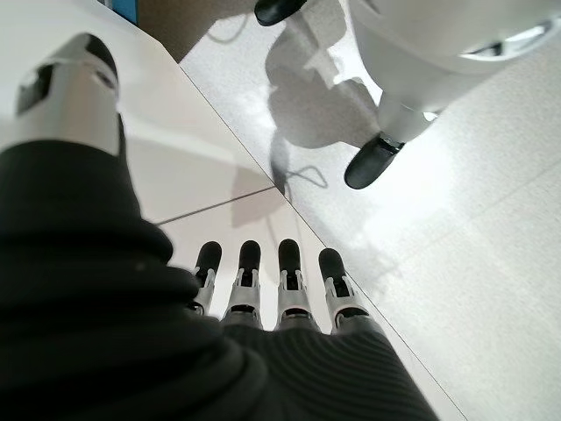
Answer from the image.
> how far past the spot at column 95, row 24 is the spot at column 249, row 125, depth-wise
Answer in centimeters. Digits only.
26.5
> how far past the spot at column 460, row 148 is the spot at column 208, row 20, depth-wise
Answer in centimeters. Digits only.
10.5
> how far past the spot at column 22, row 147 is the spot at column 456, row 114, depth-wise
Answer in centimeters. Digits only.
48.5
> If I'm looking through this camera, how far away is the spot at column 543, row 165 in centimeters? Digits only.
52.0
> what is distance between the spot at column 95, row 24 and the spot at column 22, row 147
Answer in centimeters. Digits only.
42.5
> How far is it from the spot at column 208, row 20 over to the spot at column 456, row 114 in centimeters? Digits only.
57.0
